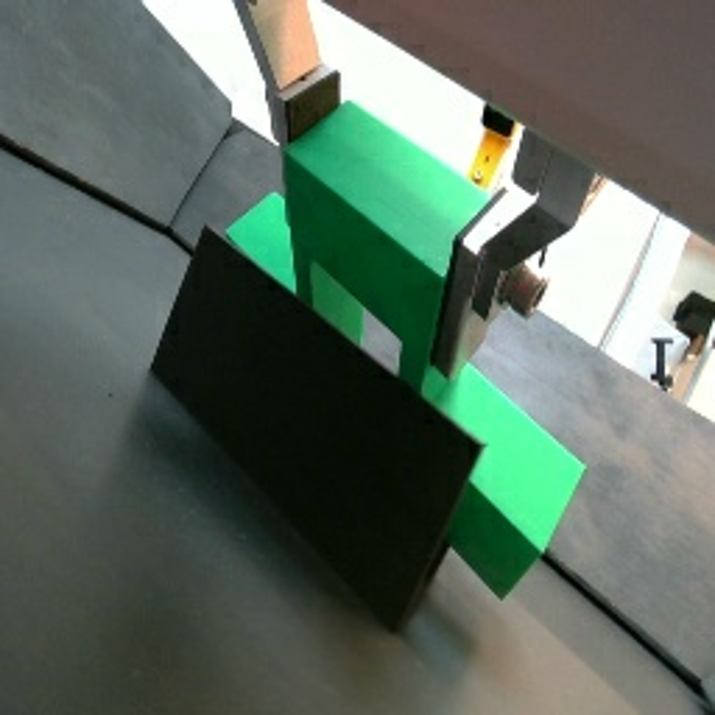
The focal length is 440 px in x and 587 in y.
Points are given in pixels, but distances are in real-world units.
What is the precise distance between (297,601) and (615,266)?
511mm

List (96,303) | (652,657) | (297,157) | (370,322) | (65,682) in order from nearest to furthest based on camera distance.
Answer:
(65,682) < (297,157) < (96,303) < (652,657) < (370,322)

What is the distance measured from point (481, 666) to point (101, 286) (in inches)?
8.32

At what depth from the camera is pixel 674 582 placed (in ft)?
1.026

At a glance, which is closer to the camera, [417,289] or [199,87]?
[417,289]

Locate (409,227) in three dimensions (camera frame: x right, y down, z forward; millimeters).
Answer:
(16, -27, 120)

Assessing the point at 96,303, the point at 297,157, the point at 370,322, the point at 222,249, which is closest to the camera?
the point at 297,157

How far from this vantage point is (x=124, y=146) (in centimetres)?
44.1

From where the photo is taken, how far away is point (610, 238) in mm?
499

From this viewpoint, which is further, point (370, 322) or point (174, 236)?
point (174, 236)

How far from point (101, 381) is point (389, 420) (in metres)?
0.094

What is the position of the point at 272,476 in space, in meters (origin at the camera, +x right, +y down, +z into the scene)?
(-0.026, 0.029, 0.147)

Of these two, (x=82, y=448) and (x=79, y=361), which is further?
(x=79, y=361)

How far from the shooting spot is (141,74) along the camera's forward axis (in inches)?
18.69

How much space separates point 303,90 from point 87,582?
111mm

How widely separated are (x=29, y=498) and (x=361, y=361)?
3.46 inches

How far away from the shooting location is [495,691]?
0.135 metres

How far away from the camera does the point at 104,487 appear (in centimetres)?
10.3

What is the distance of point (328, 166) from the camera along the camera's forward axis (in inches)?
5.15

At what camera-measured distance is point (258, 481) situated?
0.149m

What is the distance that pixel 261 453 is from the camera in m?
0.150

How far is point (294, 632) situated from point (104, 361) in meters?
0.103

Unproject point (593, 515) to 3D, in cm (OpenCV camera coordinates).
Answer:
(18.9, 9.0, 33.6)
